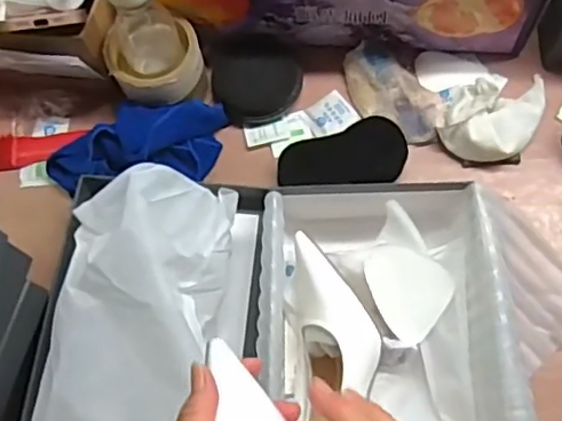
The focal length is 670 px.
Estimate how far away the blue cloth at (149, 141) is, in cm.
66.4
